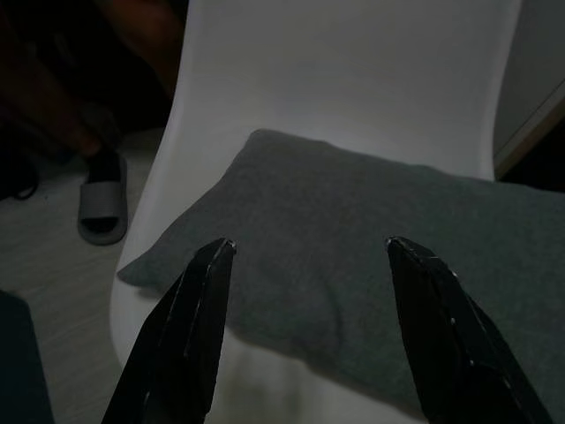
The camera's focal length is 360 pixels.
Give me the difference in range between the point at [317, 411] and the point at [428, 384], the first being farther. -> 10.4 inches.
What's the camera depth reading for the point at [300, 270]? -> 11.8 inches.
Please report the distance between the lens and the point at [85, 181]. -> 36.8 inches.
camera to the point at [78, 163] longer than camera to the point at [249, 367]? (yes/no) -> Yes.
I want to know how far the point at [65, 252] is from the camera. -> 33.7 inches.
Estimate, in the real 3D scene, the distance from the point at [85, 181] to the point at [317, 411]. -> 33.4 inches.
